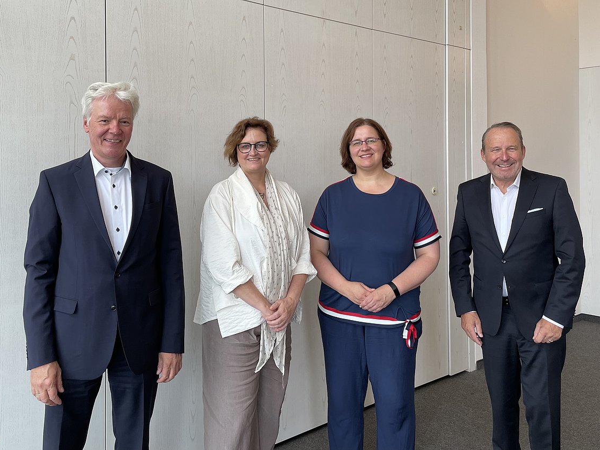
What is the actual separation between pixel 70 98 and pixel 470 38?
10.9ft

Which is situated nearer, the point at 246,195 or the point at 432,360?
the point at 246,195

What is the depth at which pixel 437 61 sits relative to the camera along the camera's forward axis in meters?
4.01

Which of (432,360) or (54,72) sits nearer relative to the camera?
(54,72)

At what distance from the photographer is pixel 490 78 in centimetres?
462

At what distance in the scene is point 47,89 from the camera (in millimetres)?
2241

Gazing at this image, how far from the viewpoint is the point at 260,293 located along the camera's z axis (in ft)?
7.31

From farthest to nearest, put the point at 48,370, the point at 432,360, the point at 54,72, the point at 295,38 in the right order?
the point at 432,360 > the point at 295,38 > the point at 54,72 > the point at 48,370

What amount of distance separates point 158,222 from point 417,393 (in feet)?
8.79

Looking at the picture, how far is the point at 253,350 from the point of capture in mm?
2259

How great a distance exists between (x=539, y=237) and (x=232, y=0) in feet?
6.64

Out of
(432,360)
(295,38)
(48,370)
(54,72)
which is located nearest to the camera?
(48,370)

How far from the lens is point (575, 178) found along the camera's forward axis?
581cm

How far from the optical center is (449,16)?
161 inches

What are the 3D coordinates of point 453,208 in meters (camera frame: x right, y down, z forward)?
(1.27, -0.13, 4.20)

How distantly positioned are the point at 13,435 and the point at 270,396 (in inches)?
44.8

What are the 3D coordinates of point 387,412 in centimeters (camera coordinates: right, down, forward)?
(41, 89, 240)

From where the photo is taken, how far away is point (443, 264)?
412 cm

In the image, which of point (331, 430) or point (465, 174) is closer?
point (331, 430)

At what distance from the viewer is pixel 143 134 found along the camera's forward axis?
2533mm

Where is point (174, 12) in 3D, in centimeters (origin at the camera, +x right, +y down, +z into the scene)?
(-65, -110, 260)

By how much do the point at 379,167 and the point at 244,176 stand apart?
27.0 inches

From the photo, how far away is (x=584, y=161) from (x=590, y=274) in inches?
50.9
